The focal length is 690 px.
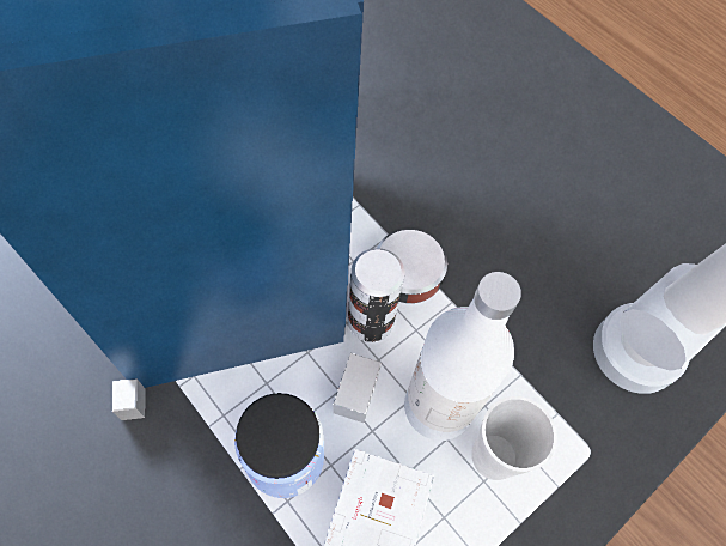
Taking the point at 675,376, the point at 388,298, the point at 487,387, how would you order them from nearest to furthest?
the point at 487,387
the point at 388,298
the point at 675,376

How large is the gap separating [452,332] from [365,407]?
0.197 meters

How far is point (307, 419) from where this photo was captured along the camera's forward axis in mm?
630

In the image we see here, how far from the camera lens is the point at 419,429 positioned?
0.731m

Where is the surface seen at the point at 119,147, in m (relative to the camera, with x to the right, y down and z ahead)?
(-0.140, -0.072, 0.397)

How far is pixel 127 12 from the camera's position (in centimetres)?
34.8

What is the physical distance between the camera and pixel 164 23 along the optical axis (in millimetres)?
345

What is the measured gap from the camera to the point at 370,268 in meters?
0.677

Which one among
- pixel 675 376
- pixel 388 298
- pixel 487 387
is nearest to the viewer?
pixel 487 387

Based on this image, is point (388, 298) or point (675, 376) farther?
point (675, 376)

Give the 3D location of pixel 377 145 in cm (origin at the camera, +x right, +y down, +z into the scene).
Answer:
(1.9, -16.7, 90.7)

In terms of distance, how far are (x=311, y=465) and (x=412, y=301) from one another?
0.798 feet

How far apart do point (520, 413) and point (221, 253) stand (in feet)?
1.106

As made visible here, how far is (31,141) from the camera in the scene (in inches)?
14.74

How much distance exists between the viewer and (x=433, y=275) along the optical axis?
0.787 meters

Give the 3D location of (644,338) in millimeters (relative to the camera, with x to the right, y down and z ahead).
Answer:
(281, 65, 693)

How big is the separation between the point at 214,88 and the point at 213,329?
13.05 inches

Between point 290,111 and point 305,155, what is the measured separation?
0.151 ft

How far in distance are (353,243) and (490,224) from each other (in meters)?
0.174

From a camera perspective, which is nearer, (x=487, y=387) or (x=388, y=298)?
(x=487, y=387)

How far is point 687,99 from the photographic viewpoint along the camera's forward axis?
1.882 m

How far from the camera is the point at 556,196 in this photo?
884mm
